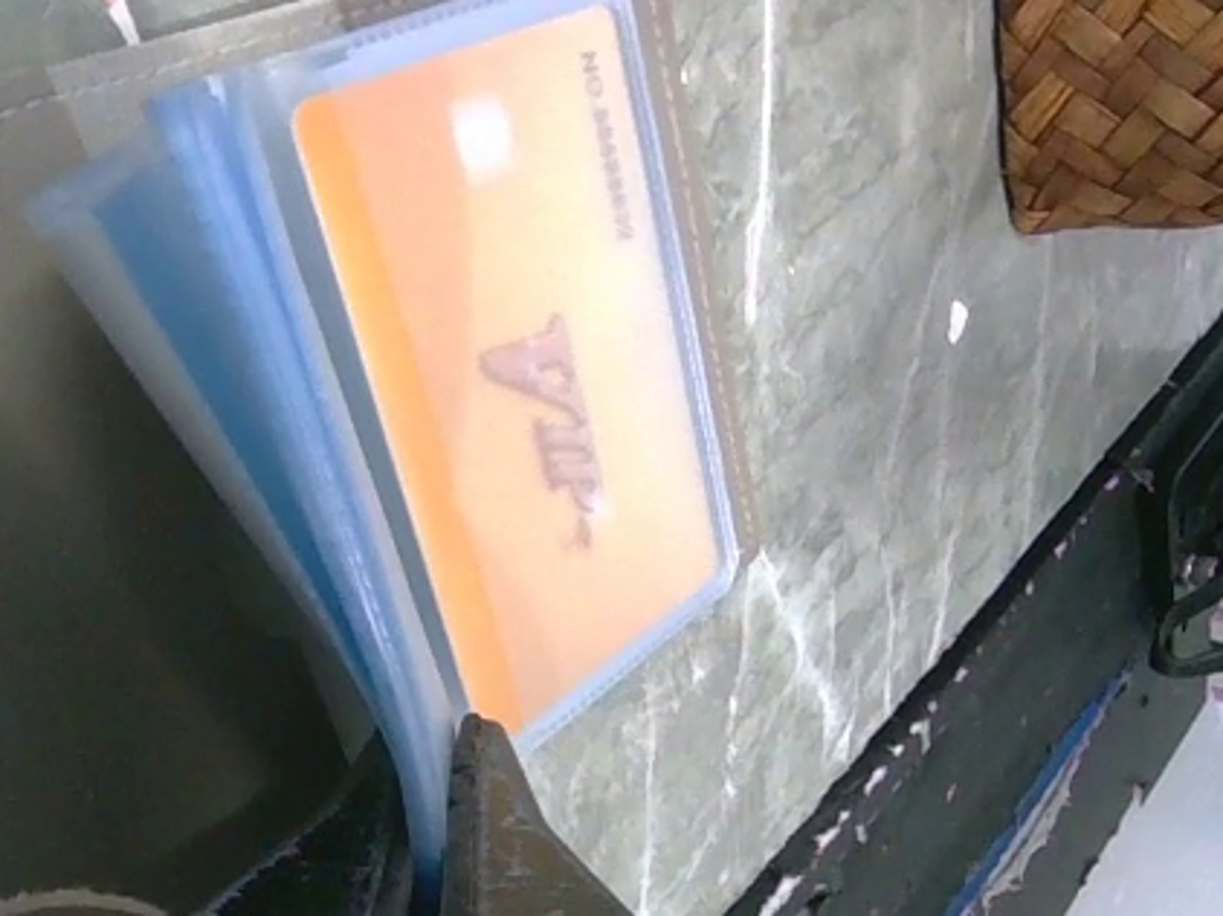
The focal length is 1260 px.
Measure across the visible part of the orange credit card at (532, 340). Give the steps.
Actual size ≈ 8.4 cm
Edges: (448, 53), (626, 656)
Size in the image = √((626 - 448)² + (656 - 53)²) = 629 px
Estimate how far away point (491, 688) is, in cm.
16.5
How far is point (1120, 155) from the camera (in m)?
0.263
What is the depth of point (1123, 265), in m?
0.343
